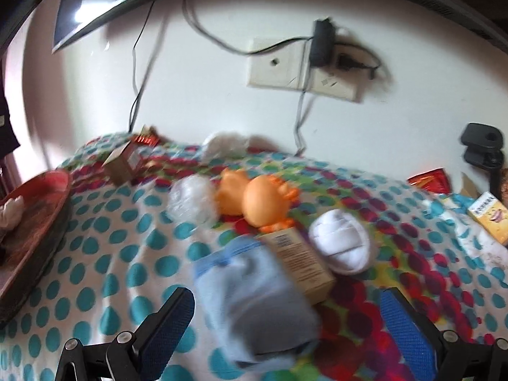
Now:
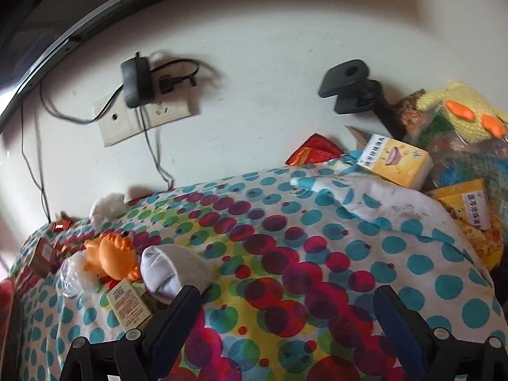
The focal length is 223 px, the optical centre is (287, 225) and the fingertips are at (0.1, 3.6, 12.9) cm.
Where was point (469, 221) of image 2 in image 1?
out of view
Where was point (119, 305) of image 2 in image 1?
[285, 256]
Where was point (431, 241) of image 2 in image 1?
[507, 288]
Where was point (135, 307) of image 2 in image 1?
[310, 266]
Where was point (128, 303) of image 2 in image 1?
[300, 257]
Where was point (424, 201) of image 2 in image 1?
out of view
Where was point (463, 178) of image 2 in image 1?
out of view
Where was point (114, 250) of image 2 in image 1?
[276, 194]
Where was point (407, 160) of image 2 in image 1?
[506, 223]
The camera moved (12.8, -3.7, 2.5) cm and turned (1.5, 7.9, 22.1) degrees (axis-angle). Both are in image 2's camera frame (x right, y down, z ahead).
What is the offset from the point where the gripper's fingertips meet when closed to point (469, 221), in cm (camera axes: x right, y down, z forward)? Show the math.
Same point in image 1: out of view, so can't triangulate
Depth by eye ≈ 18.7 cm
Right of the camera ≈ 20.5 cm
Down from the camera ≈ -0.4 cm
From the fingertips = (right, down, depth) - fingertips = (20.5, -0.4, 18.7) - (0.1, 3.6, 12.9) = (20.4, -4.0, 5.8) cm
If I closed now, would that point be between the fingertips? no
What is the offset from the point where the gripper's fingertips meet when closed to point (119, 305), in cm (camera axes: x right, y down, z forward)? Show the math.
Same point in image 1: (285, 256)
Lens distortion: too large to triangulate
Depth by eye ≈ 13.8 cm
Right of the camera ≈ -14.0 cm
Down from the camera ≈ 6.7 cm
From the fingertips = (right, down, depth) - fingertips = (-14.0, 6.7, 13.8) - (0.1, 3.6, 12.9) = (-14.1, 3.1, 0.9) cm
If I closed now, would that point be between the fingertips? no
